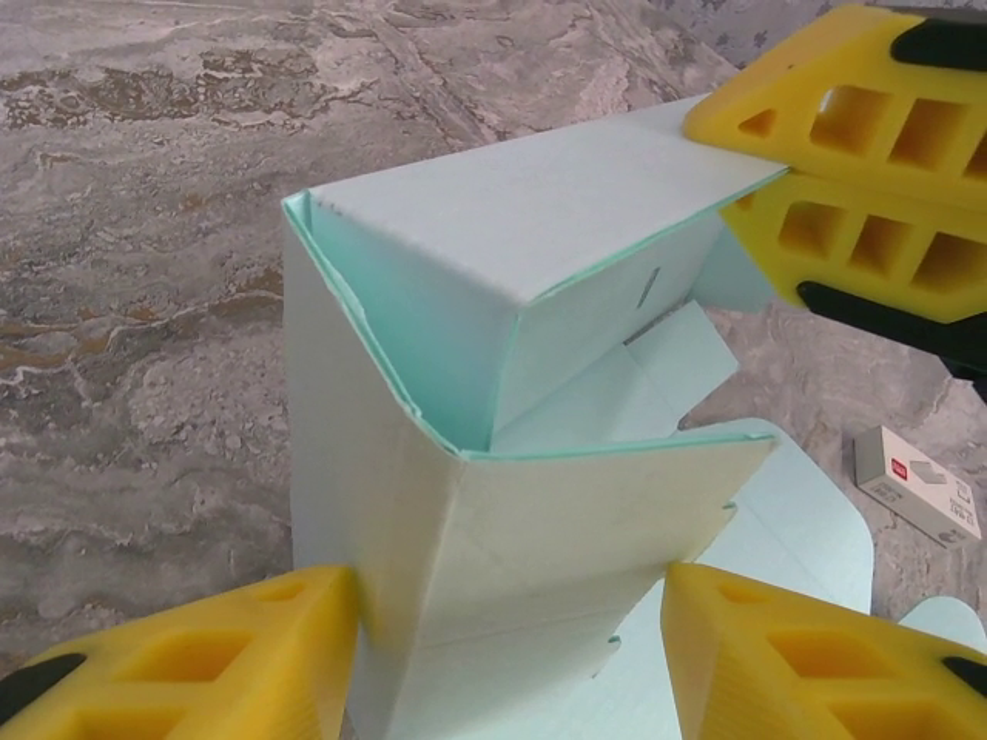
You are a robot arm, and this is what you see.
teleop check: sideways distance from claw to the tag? Right by 17 cm
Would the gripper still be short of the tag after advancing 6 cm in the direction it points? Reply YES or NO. YES
